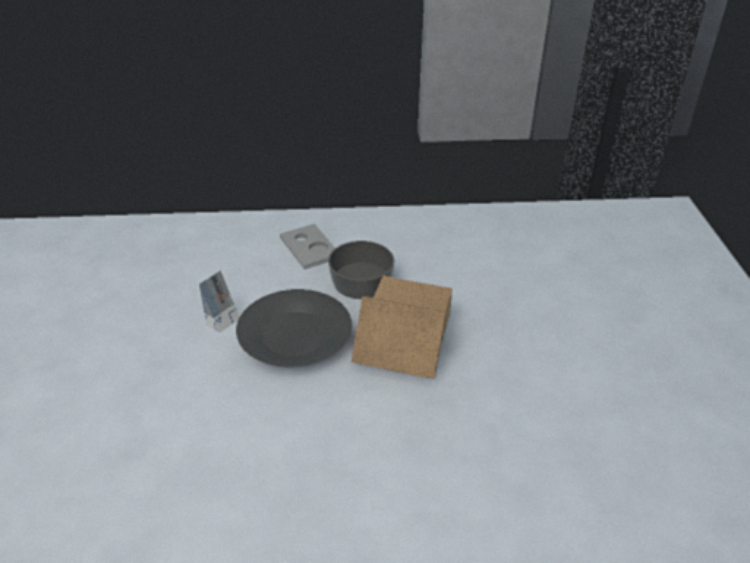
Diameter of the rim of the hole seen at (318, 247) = 0.03 m
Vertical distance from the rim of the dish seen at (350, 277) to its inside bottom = 0.04 m
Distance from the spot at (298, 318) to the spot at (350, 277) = 0.12 m
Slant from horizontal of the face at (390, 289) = 0°
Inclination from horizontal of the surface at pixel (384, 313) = 52°
